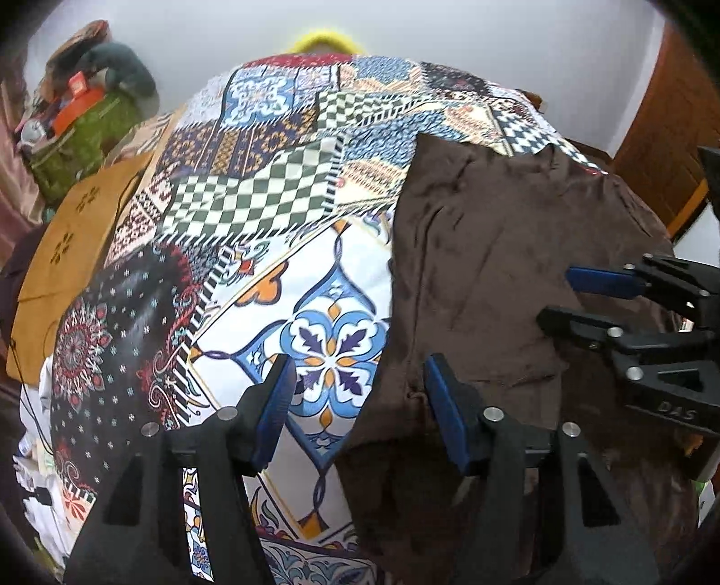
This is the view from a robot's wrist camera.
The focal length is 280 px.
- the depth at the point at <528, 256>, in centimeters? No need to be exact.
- 15 cm
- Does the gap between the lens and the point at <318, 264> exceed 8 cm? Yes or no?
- Yes
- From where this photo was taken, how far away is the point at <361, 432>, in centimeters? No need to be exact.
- 11 cm
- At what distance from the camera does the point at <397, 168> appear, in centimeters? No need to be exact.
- 21 cm
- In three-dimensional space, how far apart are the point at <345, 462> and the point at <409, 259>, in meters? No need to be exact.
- 0.11 m
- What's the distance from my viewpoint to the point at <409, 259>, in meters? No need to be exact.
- 0.15 m
